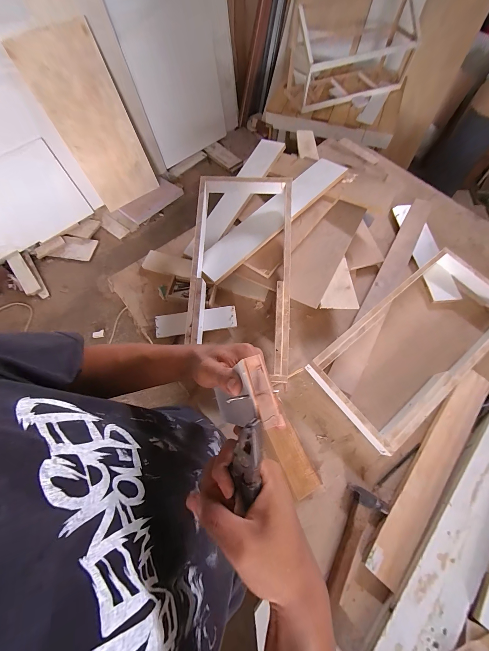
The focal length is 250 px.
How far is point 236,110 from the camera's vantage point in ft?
7.068

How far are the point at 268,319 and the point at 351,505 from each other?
509mm

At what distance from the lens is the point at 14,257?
1570 millimetres

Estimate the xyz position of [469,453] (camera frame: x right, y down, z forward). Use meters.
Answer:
(0.541, 0.308, 0.609)

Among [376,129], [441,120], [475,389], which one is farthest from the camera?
[441,120]

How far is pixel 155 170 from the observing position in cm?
196.4

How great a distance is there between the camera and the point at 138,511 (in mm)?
270

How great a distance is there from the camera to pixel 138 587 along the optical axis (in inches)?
8.25

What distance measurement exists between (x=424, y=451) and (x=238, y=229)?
800 millimetres

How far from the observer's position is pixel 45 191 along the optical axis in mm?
1523

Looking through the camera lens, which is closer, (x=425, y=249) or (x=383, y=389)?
(x=383, y=389)

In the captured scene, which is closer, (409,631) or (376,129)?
(409,631)

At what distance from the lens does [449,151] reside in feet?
5.766

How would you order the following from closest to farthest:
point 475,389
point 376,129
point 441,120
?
point 475,389 → point 376,129 → point 441,120

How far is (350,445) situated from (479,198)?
2.186 m

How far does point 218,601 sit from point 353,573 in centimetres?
37.0

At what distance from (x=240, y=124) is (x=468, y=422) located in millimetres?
2590

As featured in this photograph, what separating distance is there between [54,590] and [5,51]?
1837mm

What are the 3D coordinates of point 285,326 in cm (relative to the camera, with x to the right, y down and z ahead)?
(11.0, 0.2, 67.2)

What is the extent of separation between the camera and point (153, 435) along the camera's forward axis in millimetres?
338

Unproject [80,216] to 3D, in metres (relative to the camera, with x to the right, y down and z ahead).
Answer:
(-1.102, -0.731, 1.696)

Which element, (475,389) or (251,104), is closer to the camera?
(475,389)

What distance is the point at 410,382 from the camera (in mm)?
686
